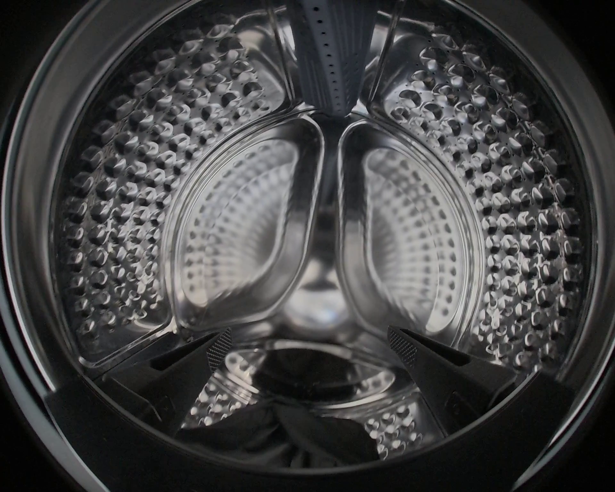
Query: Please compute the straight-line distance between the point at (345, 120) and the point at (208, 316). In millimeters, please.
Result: 296 mm or so.
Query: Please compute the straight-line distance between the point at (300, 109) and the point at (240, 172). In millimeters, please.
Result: 106 mm or so.
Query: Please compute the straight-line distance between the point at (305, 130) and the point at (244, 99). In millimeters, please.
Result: 76 mm or so.
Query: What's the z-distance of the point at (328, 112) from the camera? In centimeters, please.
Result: I'd estimate 13.8 cm.
